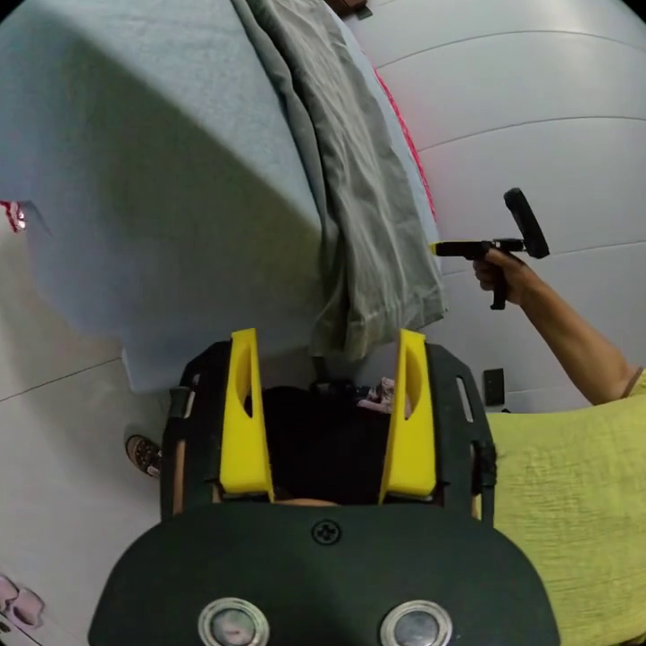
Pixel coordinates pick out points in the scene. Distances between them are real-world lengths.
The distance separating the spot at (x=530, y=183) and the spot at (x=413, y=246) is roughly 55.9 inches.
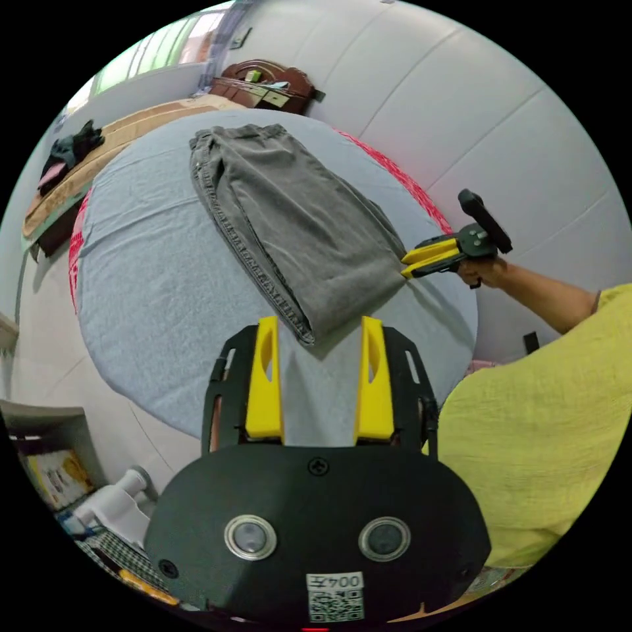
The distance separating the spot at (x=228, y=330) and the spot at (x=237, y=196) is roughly 11.3 inches.
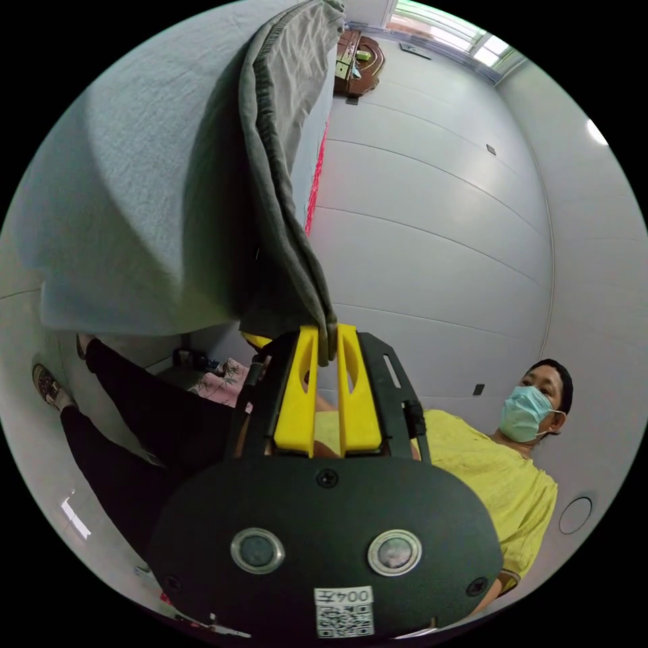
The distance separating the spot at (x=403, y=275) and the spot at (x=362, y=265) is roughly 15.6 inches.
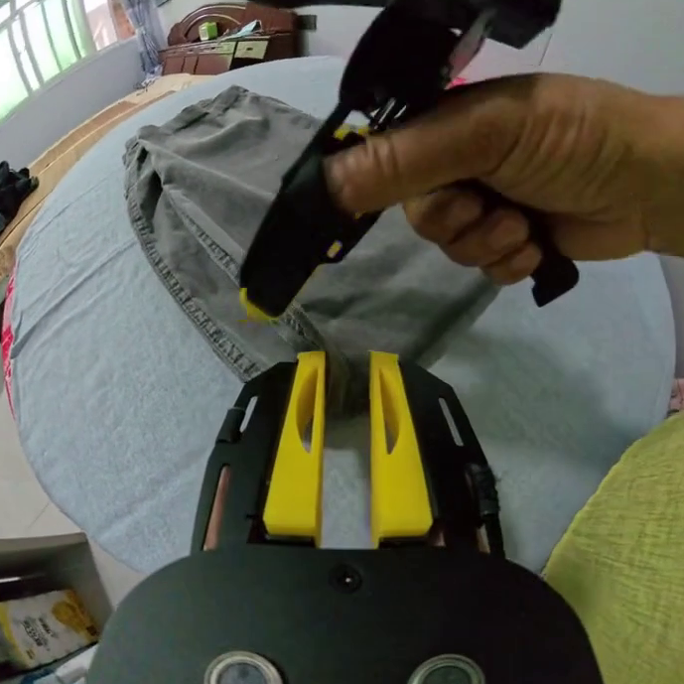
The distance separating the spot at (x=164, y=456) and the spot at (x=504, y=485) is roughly 13.7 inches.
